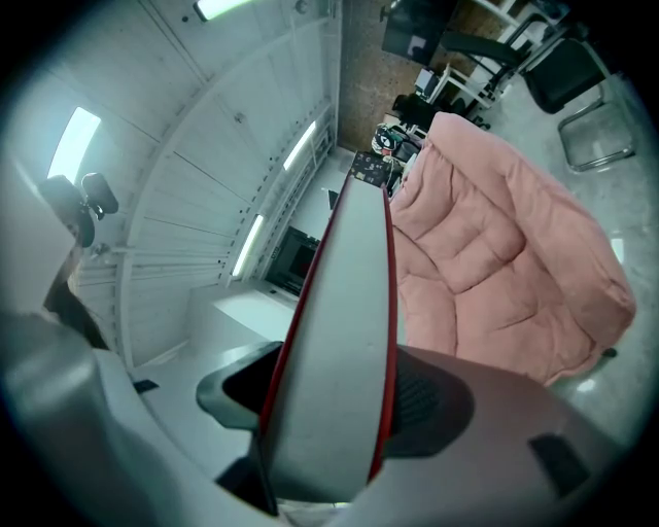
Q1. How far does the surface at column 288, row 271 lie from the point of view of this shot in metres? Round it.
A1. 4.5

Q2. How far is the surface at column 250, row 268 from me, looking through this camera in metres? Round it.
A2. 3.6

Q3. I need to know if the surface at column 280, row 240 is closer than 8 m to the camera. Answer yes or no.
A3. Yes

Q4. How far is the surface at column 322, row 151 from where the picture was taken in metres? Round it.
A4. 3.9

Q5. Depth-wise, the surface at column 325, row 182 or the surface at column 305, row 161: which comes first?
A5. surface at column 305, row 161

